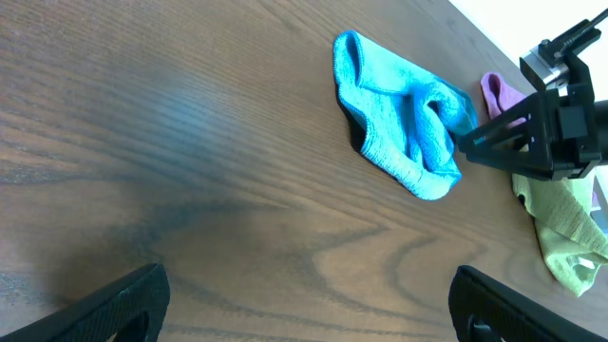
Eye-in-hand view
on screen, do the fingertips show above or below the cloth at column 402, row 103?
below
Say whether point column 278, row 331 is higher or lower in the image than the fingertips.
lower
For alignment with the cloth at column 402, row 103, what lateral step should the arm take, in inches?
right 4.5
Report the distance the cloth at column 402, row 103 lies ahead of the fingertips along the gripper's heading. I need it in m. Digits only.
0.297
